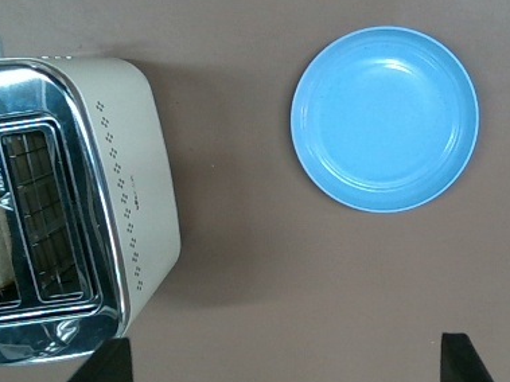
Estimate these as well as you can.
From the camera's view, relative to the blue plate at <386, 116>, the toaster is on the left.
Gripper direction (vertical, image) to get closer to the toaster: up.
